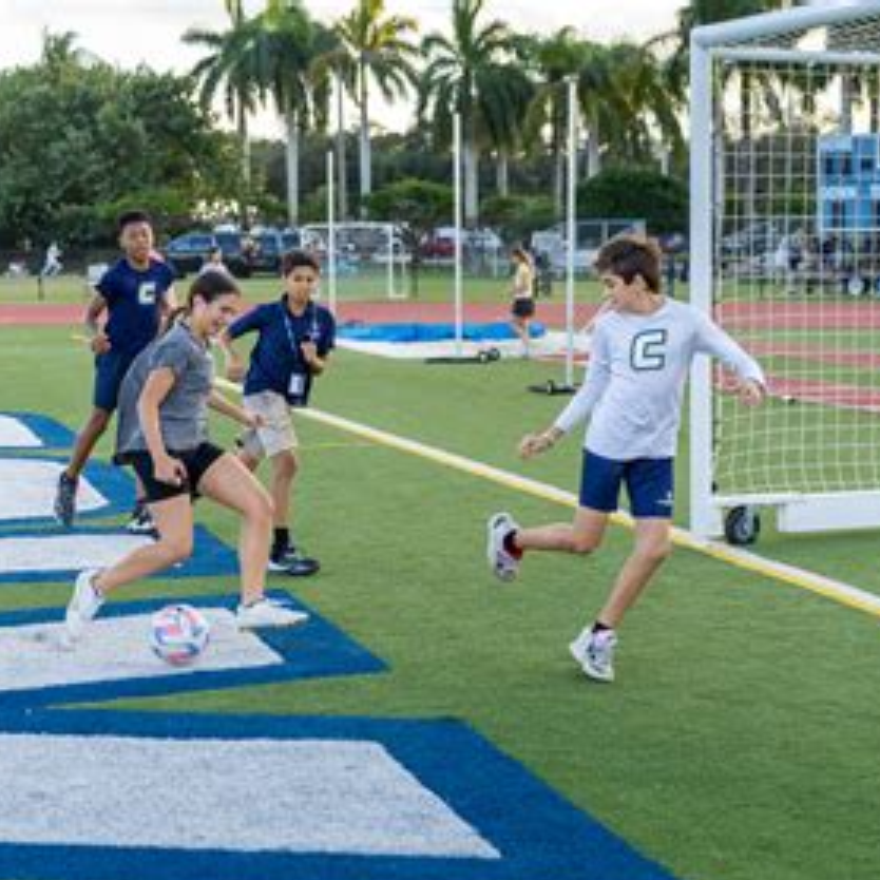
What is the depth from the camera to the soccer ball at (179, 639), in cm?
775.8
